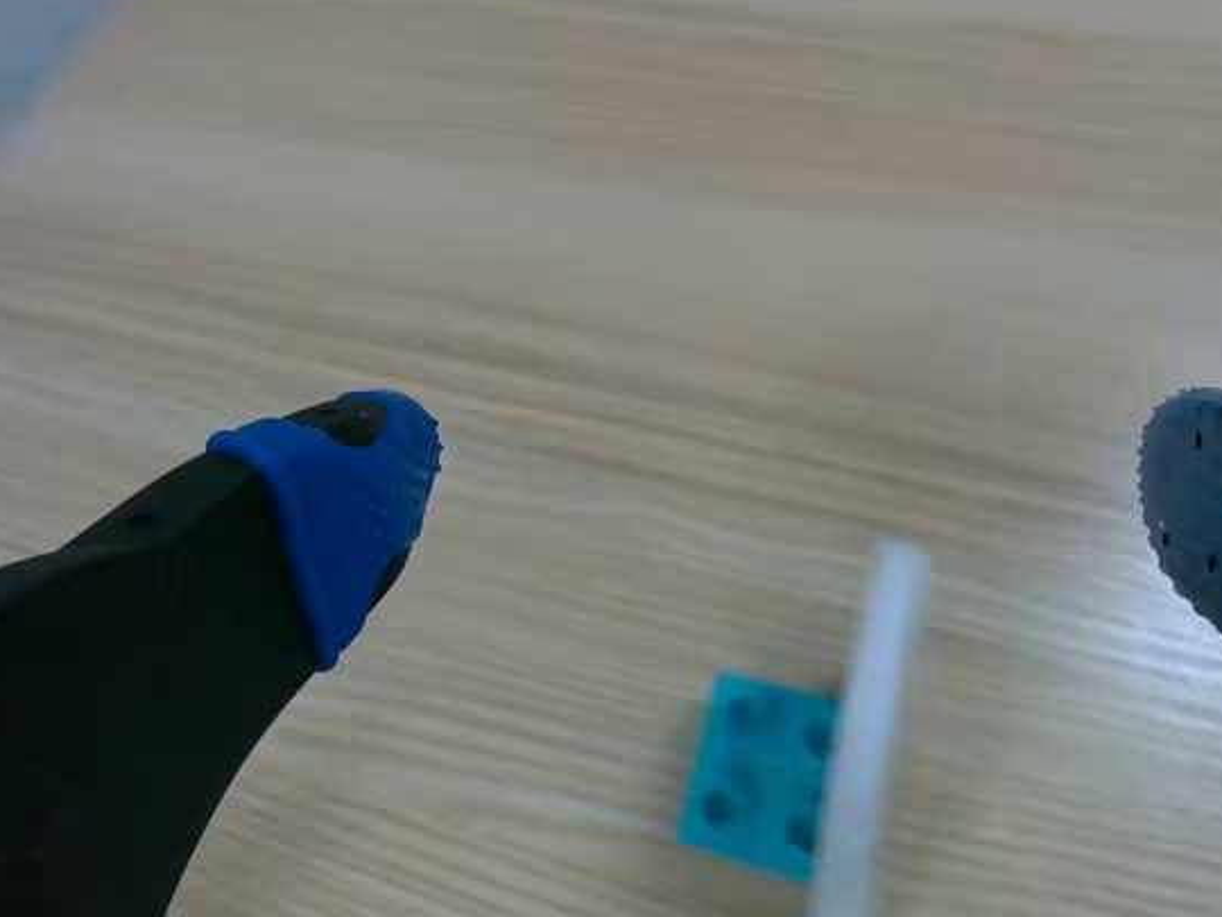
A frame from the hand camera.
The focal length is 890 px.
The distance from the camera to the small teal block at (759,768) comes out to 16.6 cm.
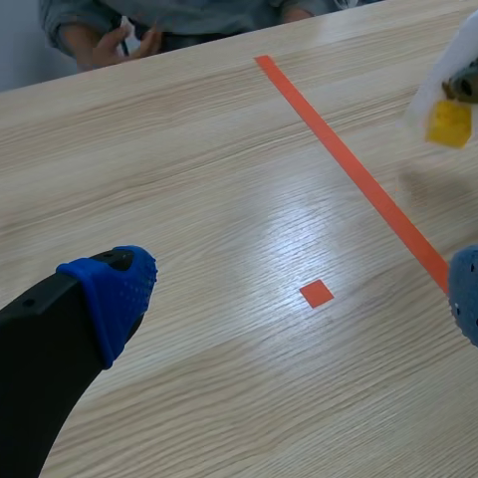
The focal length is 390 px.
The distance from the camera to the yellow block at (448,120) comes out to 33.0 cm.
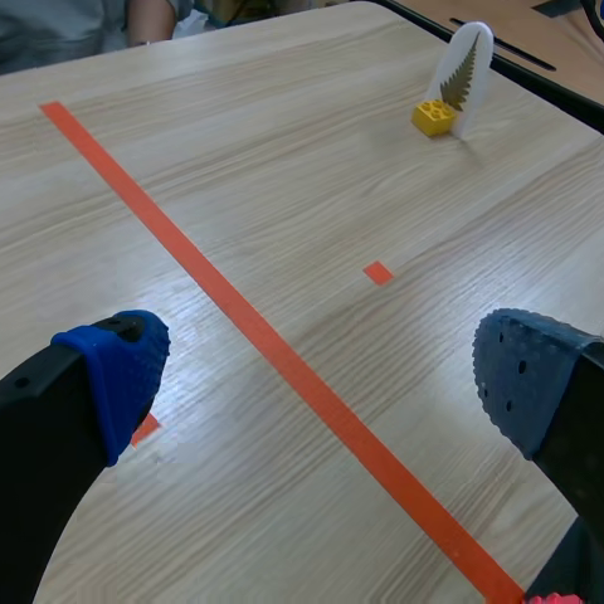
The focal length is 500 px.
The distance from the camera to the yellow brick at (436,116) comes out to 52.0 cm.
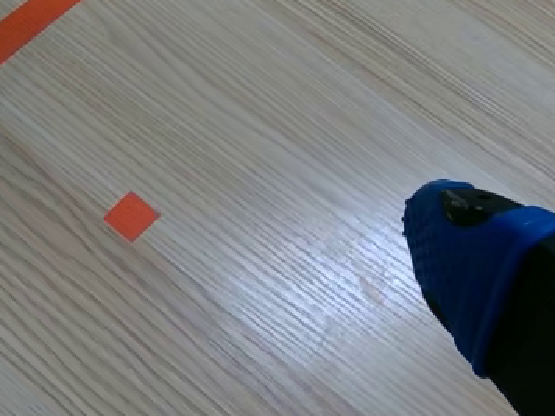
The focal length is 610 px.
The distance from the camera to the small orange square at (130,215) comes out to 30.5 cm.
